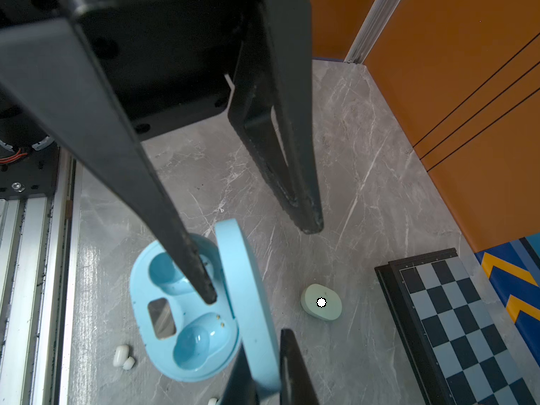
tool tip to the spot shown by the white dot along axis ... 18.4 centimeters.
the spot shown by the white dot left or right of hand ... Right.
